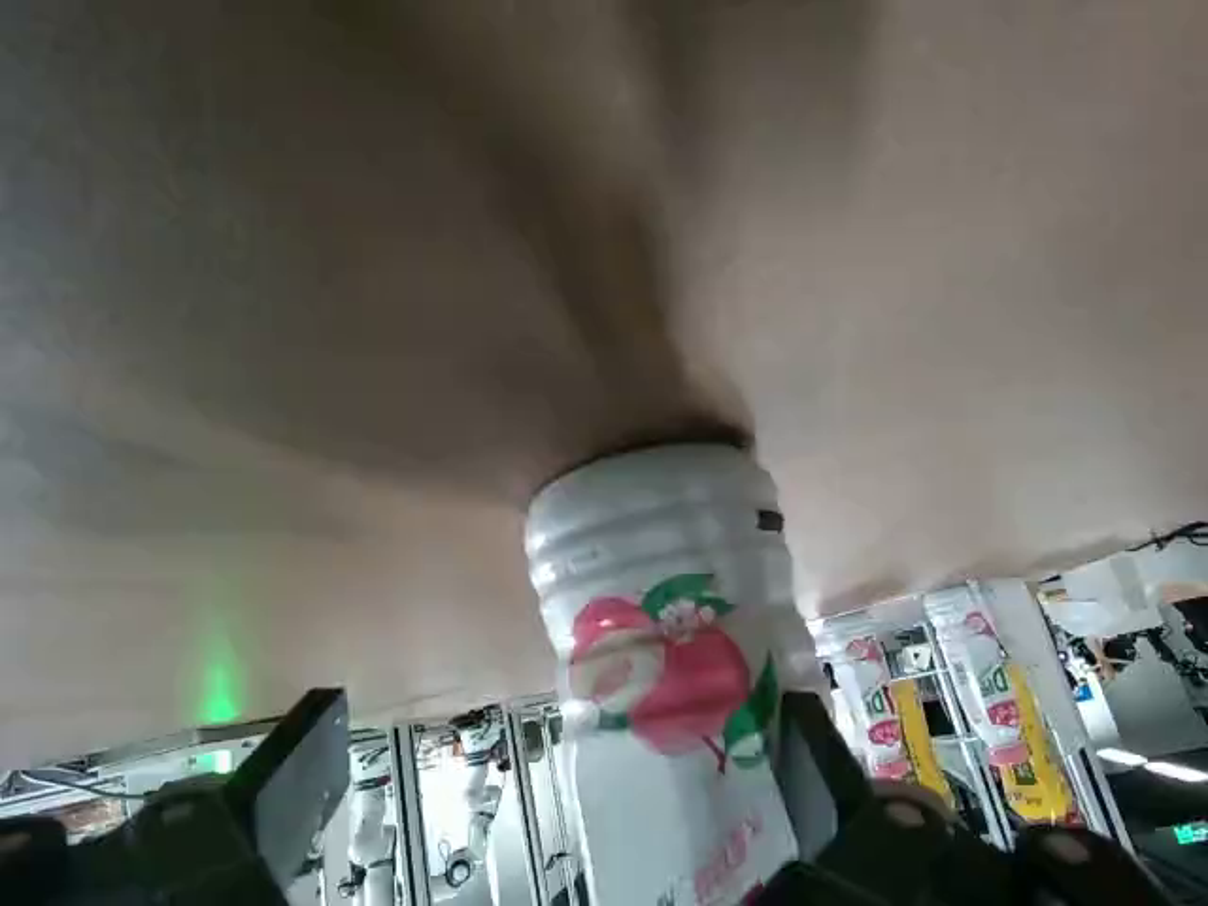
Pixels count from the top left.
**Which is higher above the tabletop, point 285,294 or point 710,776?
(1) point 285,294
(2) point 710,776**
2

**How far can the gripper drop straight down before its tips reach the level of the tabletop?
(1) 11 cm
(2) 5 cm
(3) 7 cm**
2

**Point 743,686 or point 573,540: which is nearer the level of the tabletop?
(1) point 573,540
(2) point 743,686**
1

